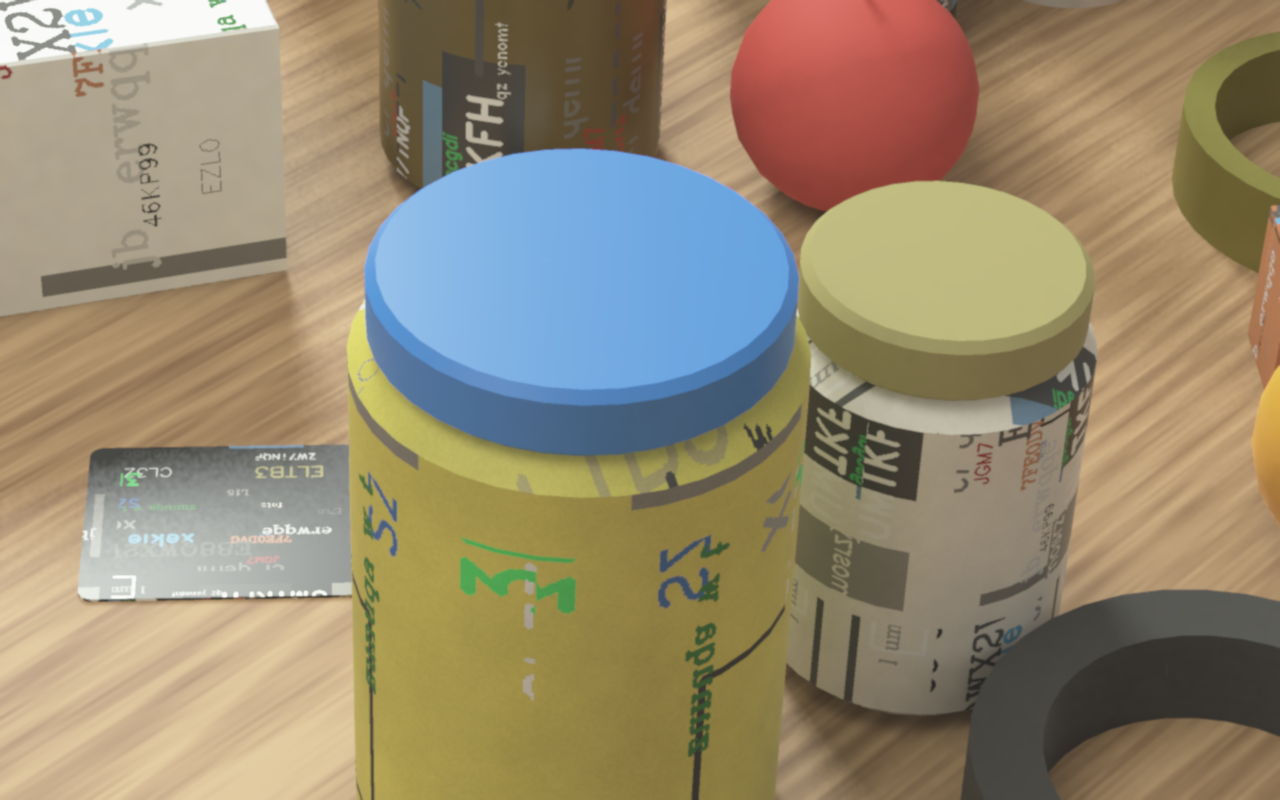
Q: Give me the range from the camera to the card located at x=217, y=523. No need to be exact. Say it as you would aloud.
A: thirty-one inches
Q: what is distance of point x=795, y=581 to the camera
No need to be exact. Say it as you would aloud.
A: twenty-nine inches
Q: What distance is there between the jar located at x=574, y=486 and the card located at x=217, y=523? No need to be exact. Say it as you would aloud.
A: eight inches
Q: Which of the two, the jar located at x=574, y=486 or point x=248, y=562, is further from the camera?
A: point x=248, y=562
